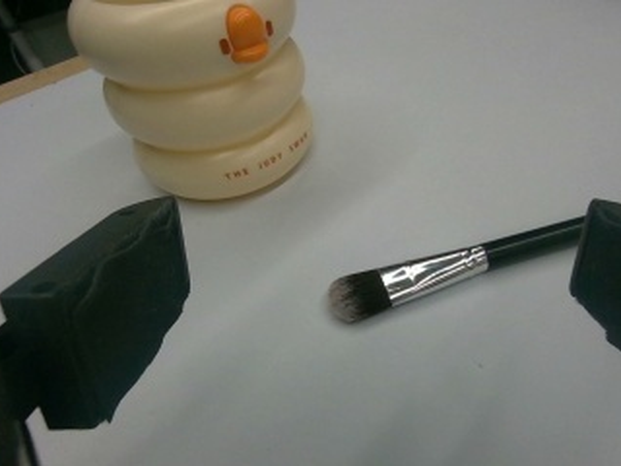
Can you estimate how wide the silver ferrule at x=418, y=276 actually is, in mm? 14
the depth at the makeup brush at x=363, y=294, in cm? 17.1
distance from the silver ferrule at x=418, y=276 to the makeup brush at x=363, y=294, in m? 0.024
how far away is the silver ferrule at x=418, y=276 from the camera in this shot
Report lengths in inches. 7.0
